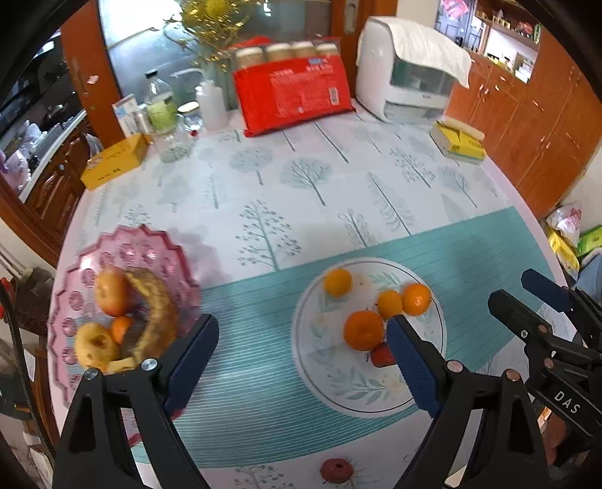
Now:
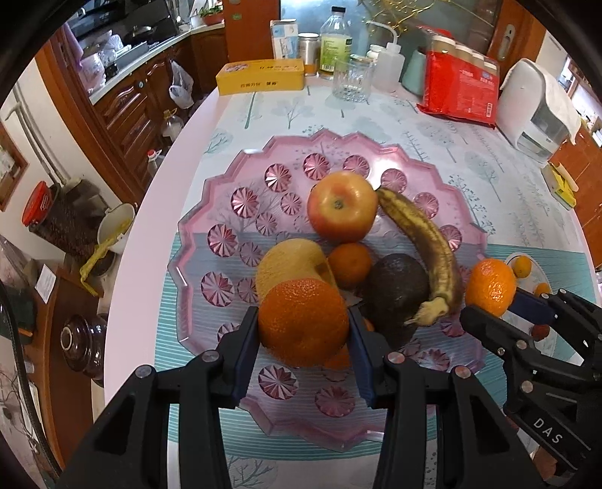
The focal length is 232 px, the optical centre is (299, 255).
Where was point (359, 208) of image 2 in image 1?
[109, 297]
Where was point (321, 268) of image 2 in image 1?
[98, 340]
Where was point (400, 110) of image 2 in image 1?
[220, 148]
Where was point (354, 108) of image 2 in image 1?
[174, 169]
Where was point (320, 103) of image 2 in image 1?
[148, 176]
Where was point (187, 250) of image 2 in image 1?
[55, 337]
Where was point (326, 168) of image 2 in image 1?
[112, 260]
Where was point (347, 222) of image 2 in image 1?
[107, 306]
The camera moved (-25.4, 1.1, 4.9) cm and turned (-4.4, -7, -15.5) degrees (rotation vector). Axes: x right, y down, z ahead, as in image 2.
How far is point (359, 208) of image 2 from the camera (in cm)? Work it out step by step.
Same point in image 1: (109, 297)
Lens distortion: too large to triangulate
Estimated depth ≈ 18.3 cm
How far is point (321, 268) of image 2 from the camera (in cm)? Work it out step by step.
Same point in image 1: (98, 340)
Lens distortion: too large to triangulate
Estimated depth ≈ 17.3 cm
